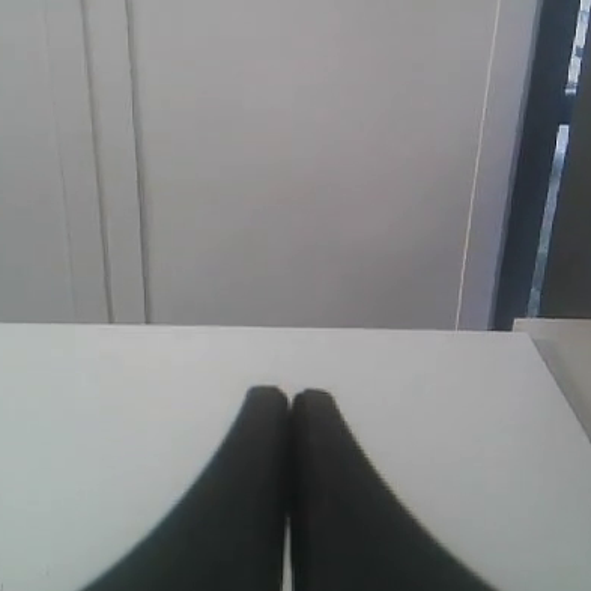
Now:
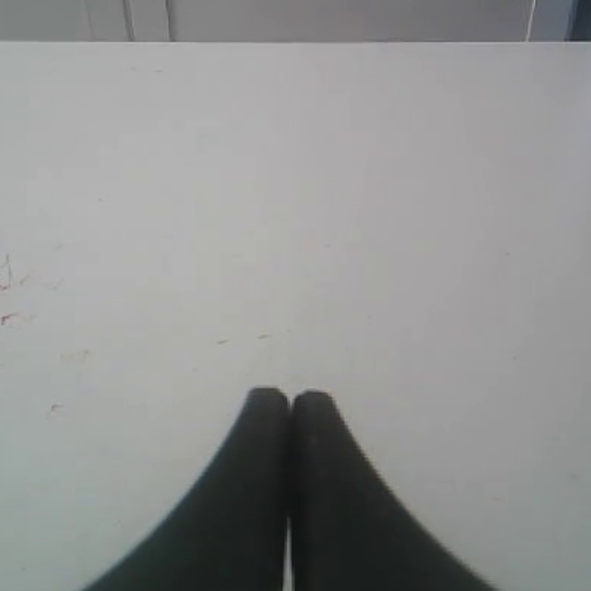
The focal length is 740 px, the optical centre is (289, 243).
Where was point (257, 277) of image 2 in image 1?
out of view
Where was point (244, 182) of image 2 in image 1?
hidden
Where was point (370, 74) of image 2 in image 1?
[320, 367]
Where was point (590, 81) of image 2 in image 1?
[503, 379]
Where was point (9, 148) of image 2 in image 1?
[4, 455]
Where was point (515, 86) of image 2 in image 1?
[441, 383]
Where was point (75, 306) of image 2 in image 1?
out of view
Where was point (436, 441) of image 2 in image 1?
out of view
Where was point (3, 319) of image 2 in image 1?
out of view
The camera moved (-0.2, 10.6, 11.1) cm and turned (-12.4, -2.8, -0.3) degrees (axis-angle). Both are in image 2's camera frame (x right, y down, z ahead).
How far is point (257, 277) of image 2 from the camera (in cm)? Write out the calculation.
Same point in image 1: out of view, so can't triangulate
Depth by eye: about 41.1 cm
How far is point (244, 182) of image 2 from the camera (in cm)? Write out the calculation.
Same point in image 1: hidden, so can't triangulate
Depth by eye: about 49.4 cm
